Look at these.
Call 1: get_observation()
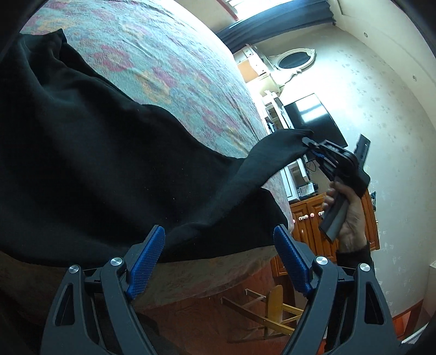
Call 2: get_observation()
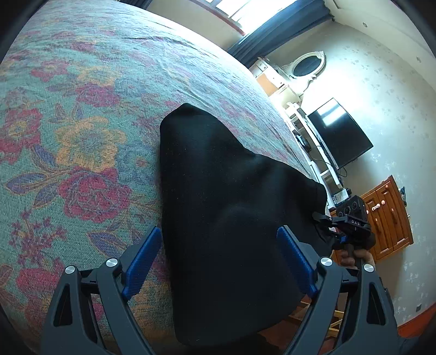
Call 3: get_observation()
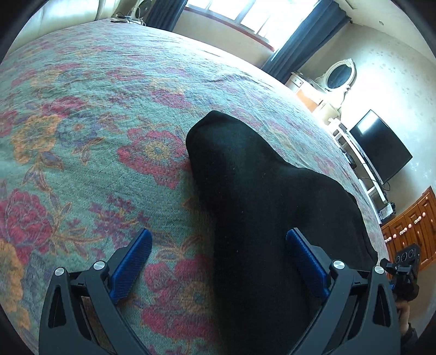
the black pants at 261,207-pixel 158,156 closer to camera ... The black pants at 261,207.
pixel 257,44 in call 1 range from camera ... 236.0 centimeters.
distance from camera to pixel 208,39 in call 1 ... 74.3 centimeters.
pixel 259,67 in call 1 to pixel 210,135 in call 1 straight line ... 238.8 centimeters.
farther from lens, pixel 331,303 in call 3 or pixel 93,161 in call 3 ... Pixel 93,161 in call 3.
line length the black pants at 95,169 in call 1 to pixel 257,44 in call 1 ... 361.0 centimeters.
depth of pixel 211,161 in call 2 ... 17.8 centimeters.
